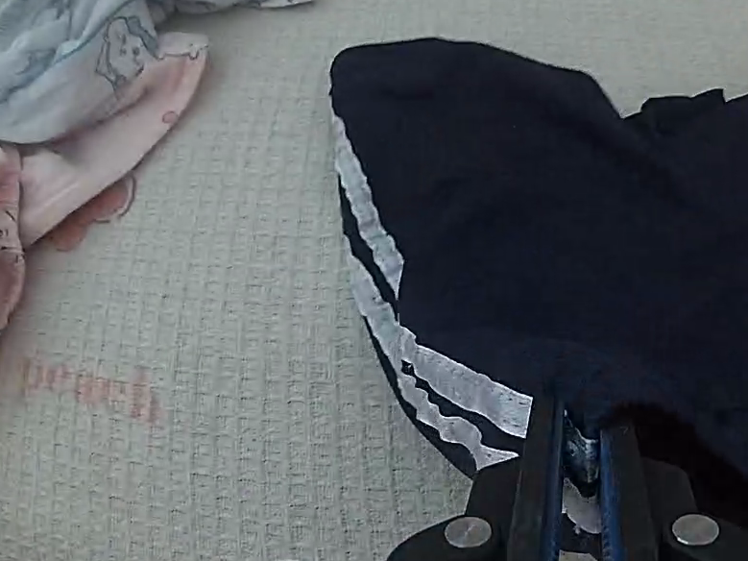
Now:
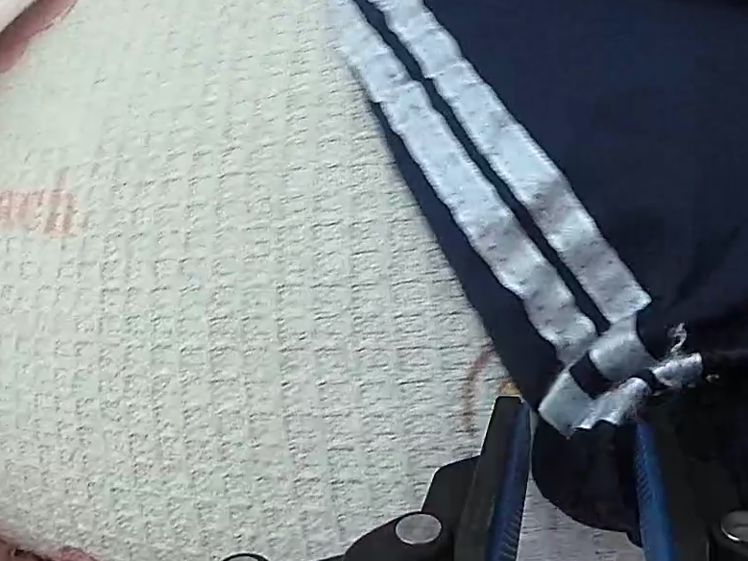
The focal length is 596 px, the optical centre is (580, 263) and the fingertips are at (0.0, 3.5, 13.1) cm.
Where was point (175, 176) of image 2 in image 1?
[250, 394]
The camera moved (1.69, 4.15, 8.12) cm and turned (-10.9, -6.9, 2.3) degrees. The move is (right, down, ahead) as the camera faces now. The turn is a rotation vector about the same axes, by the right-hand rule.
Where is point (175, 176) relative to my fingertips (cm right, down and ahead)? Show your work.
Same point in image 1: (250, 394)
Lens distortion: too large to triangulate
Estimated depth ≈ 14.7 cm
Right of the camera ≈ -12.1 cm
Down from the camera ≈ -2.6 cm
From the fingertips = (right, down, depth) − fingertips = (-12.1, -2.6, 14.7) − (0.0, 3.5, 13.1) = (-12.1, -6.1, 1.6) cm
Would closing now pinch that exact spot? no
